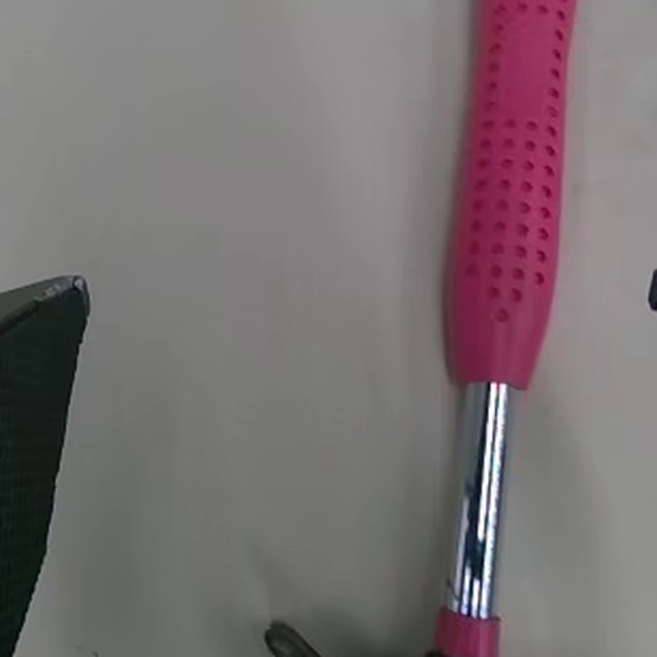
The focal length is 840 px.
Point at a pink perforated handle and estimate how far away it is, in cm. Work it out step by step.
Pixel: (506, 231)
Endpoints: (464, 158), (562, 166)
Size in pixels = √((562 − 464)² + (166 − 158)²) = 98 px
Real size ≈ 1.9 cm
Distance = focal length × real size / size in pixels = 840 × 1.9 / 98 = 16.3 cm
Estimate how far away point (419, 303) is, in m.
0.174
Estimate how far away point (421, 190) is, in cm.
18.2
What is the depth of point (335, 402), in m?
0.168
